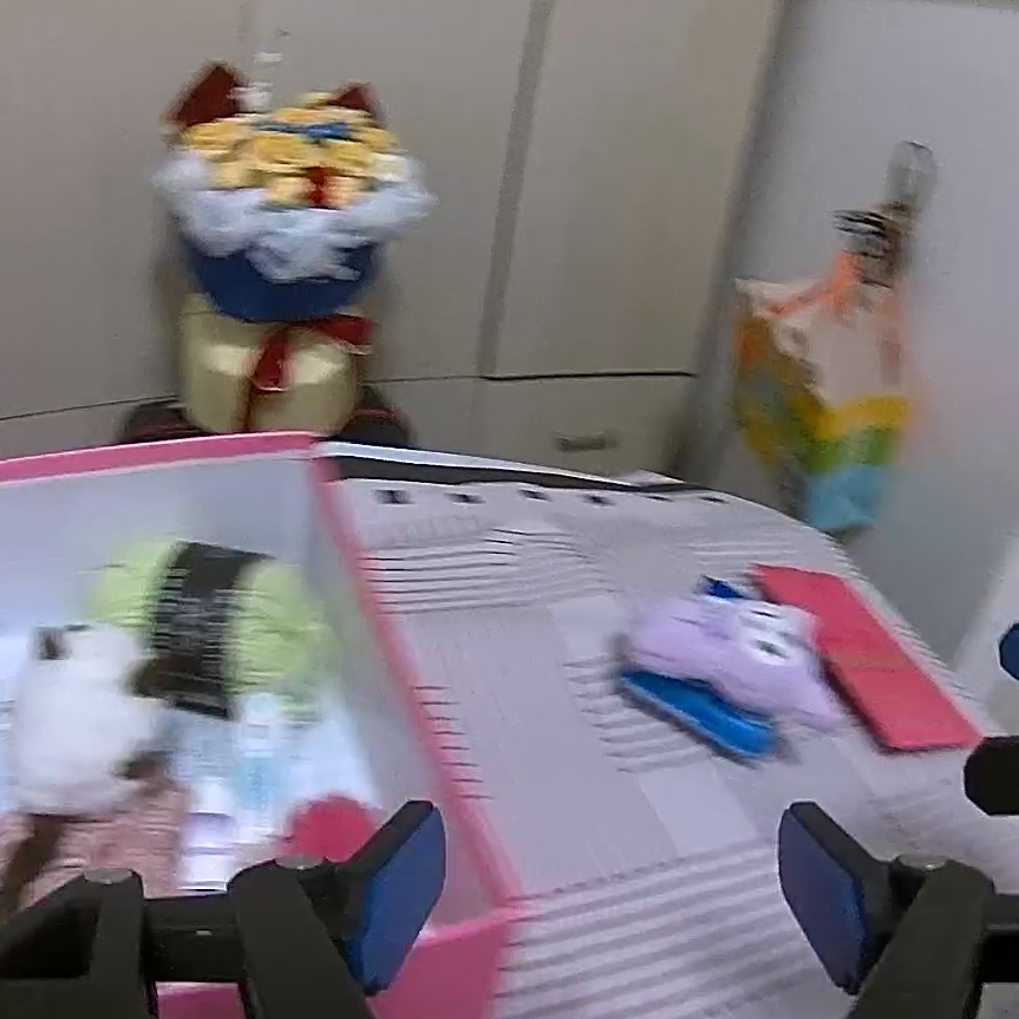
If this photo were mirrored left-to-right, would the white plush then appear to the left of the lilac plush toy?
no

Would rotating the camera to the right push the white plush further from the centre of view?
yes

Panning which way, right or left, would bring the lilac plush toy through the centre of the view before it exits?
right

